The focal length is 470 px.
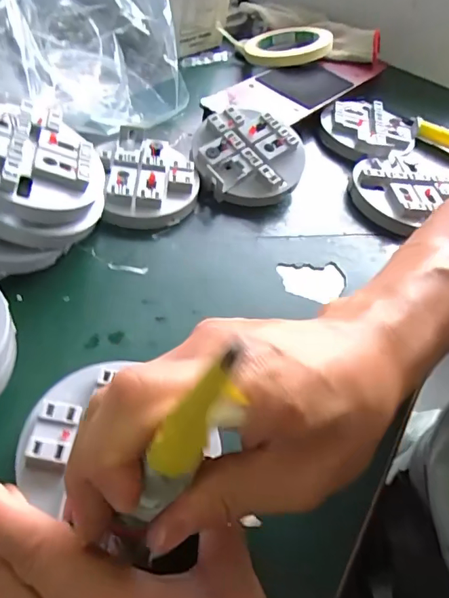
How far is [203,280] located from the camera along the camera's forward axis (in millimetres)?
356

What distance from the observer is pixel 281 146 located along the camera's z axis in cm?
41.9

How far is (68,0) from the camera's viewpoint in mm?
494

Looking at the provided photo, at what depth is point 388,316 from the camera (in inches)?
8.99

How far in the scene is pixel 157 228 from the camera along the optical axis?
37.7 cm

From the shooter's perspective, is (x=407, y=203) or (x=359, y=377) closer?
(x=359, y=377)

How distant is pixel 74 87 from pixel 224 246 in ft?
0.718

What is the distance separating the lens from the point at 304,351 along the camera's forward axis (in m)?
0.196

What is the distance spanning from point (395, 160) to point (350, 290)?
0.182 m

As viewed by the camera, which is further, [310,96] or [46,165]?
[310,96]

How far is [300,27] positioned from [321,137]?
20.4 centimetres

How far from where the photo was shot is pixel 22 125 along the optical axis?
310 mm

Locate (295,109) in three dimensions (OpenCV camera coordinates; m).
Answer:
(0.075, -0.203, 0.493)

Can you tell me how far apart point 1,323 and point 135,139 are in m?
0.232

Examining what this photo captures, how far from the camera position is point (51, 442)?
238mm

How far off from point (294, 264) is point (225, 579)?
9.30 inches

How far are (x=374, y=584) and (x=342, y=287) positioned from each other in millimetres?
195

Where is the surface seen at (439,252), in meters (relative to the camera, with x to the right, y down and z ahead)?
(0.119, -0.027, 0.268)

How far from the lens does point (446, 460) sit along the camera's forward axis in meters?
0.303

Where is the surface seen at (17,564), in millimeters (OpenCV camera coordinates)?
(-79, 100, 182)

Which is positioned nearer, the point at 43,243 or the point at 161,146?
the point at 43,243

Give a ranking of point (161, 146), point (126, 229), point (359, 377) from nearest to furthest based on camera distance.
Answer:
point (359, 377) → point (126, 229) → point (161, 146)

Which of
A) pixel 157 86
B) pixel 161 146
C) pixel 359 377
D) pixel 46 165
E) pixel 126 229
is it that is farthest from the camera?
pixel 157 86
